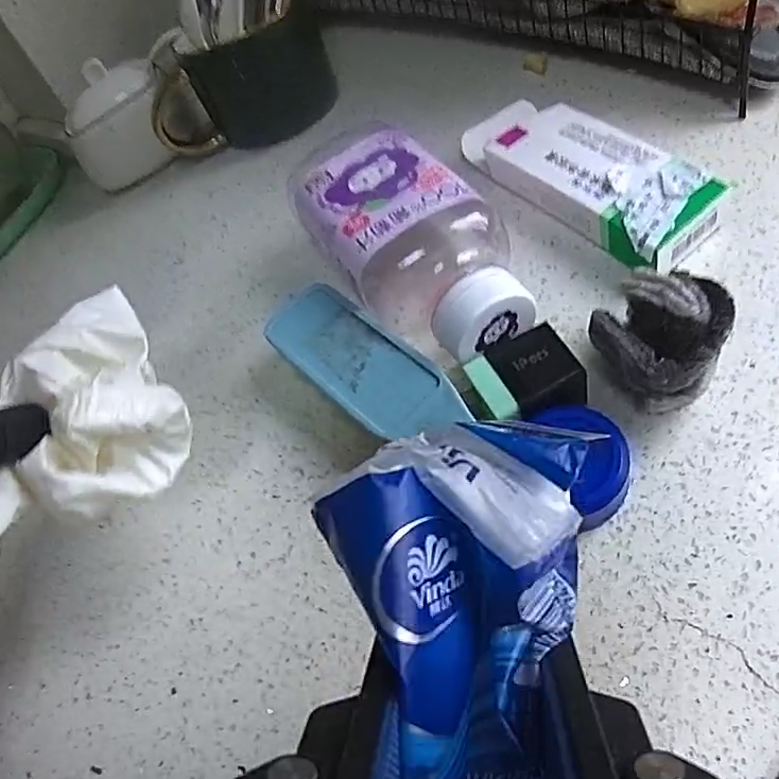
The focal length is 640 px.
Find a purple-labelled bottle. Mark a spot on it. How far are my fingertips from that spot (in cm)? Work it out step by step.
Where the fingertips would meet: at (479, 650), depth ~ 12.9 cm
Purple-labelled bottle: at (399, 226), depth ~ 24.3 cm
Forward = object depth - fingertip depth = 24.3 - 12.9 = 11.4 cm
Right of the fingertips ~ -3.1 cm
Down from the fingertips ~ -13.7 cm
Total distance = sqrt(forward**2 + right**2 + down**2) = sqrt(11.4**2 + (-3.1)**2 + (-13.7)**2) = 18.1 cm
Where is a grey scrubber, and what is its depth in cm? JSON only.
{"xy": [664, 332], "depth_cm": 21.7}
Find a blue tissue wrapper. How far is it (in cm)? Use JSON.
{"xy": [457, 576], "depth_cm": 10.5}
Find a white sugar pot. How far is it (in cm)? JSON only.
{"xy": [118, 125], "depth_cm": 33.2}
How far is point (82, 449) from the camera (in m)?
0.170
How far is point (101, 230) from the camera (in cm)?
37.2
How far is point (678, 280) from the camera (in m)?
0.221
